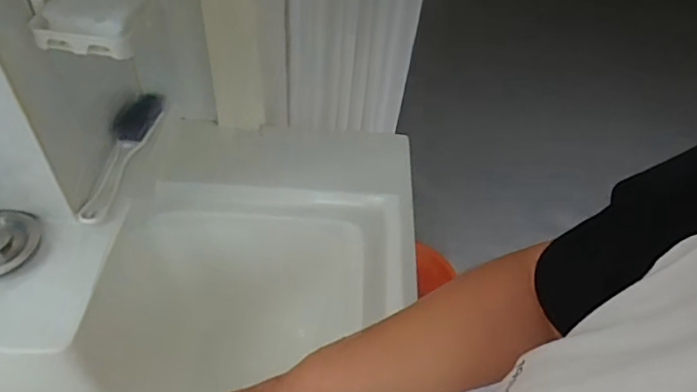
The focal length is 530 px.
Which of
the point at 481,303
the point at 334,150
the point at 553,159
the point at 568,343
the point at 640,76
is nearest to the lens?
the point at 568,343

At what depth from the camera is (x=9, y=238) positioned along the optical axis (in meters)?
0.558

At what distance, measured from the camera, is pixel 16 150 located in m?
0.548

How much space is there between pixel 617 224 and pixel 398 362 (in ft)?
0.610

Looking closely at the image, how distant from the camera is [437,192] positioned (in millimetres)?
1728

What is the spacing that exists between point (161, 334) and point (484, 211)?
5.000 feet

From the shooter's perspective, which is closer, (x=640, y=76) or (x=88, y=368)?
(x=88, y=368)

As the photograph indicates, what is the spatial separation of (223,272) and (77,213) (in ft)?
0.554

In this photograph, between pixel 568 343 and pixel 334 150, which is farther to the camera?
pixel 334 150

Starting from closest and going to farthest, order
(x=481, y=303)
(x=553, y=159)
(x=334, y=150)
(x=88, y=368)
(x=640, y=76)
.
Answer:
(x=481, y=303) < (x=88, y=368) < (x=334, y=150) < (x=640, y=76) < (x=553, y=159)

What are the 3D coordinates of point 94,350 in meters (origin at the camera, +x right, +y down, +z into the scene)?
(-0.270, 0.164, 0.575)

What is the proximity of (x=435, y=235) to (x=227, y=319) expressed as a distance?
4.306ft

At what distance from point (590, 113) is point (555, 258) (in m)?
1.361

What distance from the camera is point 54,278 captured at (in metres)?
0.596

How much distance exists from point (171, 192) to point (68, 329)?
0.191 meters

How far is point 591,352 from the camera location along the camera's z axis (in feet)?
0.854

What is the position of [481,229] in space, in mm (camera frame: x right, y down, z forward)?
(508, 128, 2000)

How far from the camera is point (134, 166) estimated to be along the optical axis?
662 mm

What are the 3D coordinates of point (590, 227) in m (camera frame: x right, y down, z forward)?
(0.168, 0.022, 0.362)

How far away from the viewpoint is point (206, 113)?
74.7 centimetres

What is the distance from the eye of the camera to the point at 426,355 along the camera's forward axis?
406 millimetres

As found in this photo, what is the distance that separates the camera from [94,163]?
60.7 centimetres

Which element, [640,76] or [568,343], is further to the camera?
[640,76]
